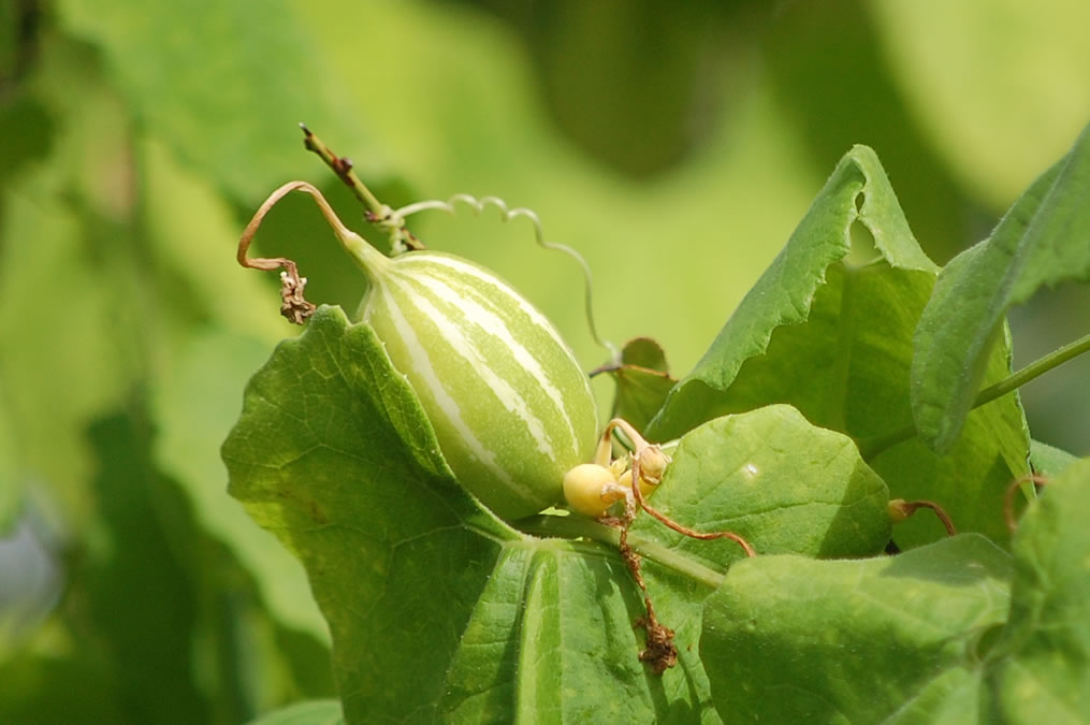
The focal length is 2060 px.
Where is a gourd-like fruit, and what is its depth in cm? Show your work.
Pixel: (466, 364)
Endpoints: (284, 185), (571, 465)
Apparent size = √((571 − 284)² + (465 − 185)²) = 401 px
Real size ≈ 5.3 cm
Distance from the camera = focal length × real size / apparent size = 2060 × 5.3 / 401 = 27.2 cm
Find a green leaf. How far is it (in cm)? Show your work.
Pixel: (436, 560)
Endpoints: (244, 397), (688, 721)
Apparent size = √((688 − 244)² + (721 − 397)²) = 550 px
Real size ≈ 7.1 cm
Distance from the camera = focal length × real size / apparent size = 2060 × 7.1 / 550 = 26.6 cm
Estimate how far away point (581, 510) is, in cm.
26.9
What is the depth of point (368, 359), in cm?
25.8
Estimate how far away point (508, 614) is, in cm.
26.1
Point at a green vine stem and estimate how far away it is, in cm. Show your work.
Pixel: (612, 540)
Endpoints: (519, 521), (722, 576)
Apparent size = √((722 − 519)² + (576 − 521)²) = 210 px
Real size ≈ 2.7 cm
Distance from the camera = focal length × real size / apparent size = 2060 × 2.7 / 210 = 26.5 cm
